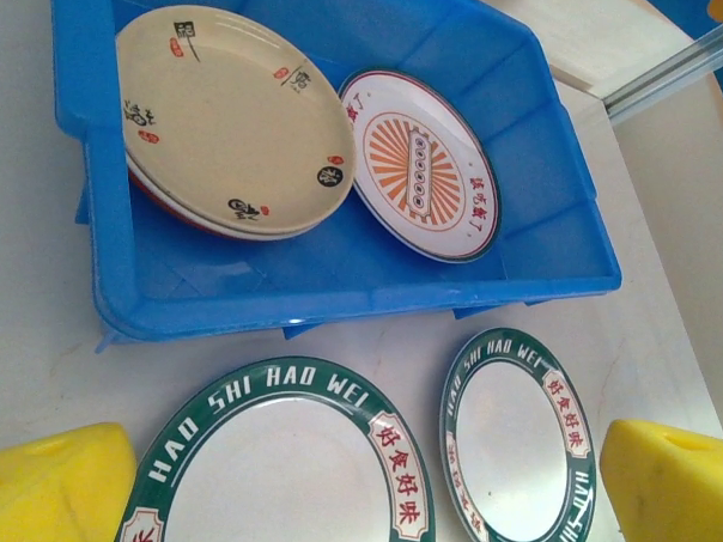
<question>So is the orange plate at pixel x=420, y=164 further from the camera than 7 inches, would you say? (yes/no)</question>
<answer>Yes.</answer>
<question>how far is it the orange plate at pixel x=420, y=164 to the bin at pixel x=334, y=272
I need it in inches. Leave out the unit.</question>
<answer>5.5</answer>
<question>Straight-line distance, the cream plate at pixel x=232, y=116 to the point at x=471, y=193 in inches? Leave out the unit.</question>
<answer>8.9</answer>
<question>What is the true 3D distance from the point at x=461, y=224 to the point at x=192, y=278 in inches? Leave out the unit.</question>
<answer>9.2</answer>
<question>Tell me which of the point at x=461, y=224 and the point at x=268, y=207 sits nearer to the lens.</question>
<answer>point at x=268, y=207</answer>
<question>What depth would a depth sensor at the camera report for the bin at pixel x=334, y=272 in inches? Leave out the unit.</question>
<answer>12.6</answer>
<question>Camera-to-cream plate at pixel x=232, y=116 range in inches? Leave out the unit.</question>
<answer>11.3</answer>
